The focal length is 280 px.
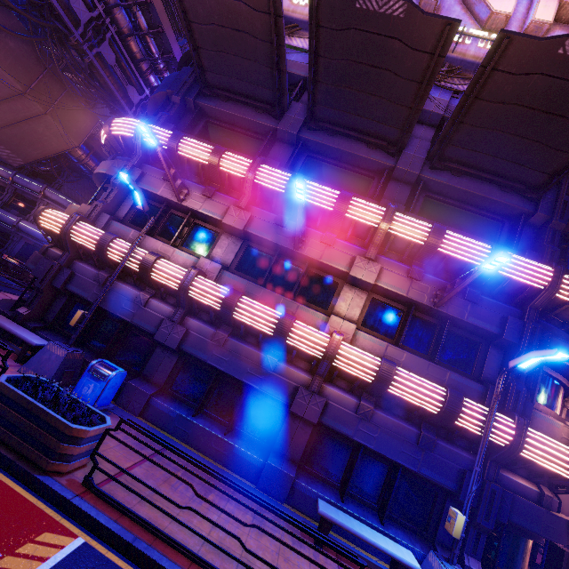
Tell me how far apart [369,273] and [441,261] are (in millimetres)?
2354

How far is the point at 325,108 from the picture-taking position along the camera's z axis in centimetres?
1090

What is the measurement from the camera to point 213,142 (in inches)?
499

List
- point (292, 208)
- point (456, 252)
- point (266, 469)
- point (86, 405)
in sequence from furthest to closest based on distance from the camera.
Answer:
point (292, 208)
point (456, 252)
point (266, 469)
point (86, 405)

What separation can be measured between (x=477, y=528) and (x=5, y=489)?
1028 centimetres

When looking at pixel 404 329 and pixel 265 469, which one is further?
pixel 404 329

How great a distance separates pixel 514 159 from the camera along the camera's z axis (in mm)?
9477

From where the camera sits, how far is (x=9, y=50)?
15852mm

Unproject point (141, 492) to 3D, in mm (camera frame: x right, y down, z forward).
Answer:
(-2817, 4099, 5617)

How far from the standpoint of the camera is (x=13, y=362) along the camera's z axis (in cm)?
839

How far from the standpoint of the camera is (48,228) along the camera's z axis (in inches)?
416

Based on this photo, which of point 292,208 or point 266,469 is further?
point 292,208

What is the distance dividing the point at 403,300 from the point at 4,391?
1030 cm

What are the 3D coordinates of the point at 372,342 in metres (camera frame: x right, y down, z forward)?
(2.81, 1.85, 9.03)

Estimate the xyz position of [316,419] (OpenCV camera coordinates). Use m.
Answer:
(0.93, 3.97, 8.38)

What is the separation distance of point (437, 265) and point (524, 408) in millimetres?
4733

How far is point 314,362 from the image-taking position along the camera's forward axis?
8.53 m

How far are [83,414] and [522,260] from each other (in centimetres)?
1206

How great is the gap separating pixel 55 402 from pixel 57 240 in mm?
8584

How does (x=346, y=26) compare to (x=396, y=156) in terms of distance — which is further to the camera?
(x=396, y=156)

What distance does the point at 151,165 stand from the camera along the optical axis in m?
11.8

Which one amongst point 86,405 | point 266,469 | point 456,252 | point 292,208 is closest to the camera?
point 86,405

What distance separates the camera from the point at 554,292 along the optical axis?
8391mm
